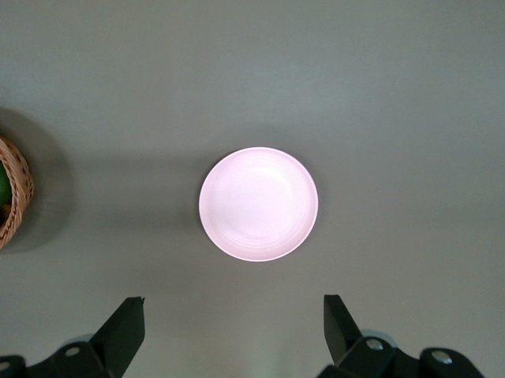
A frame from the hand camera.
**Question:** which way vertically in the image should the gripper go to back away from the pink plate at (258, 194), down or up?
**Answer:** down

**Question:** To reach the basket at (13, 161), does the pink plate at (258, 194) need to go left or right, judging by the image?
**Answer:** left

**Question:** Looking at the photo, should the gripper move up or down to increase its distance from the basket at (13, 161)?
**Answer:** down

